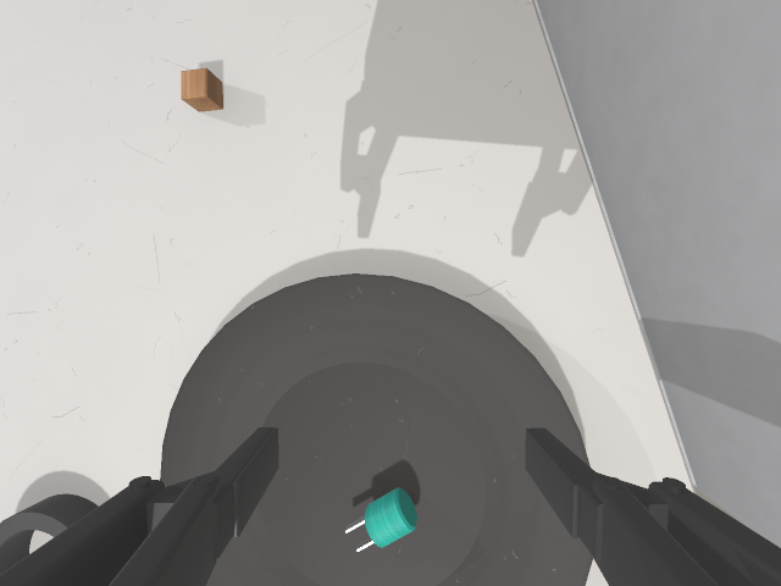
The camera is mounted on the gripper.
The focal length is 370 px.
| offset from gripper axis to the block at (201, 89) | left: 13 cm and up: 18 cm |
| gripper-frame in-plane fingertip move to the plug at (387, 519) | left: 1 cm and down: 8 cm |
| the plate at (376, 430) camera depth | 24 cm |
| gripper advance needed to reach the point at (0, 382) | 16 cm |
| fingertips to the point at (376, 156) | 18 cm |
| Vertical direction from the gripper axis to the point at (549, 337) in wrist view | up |
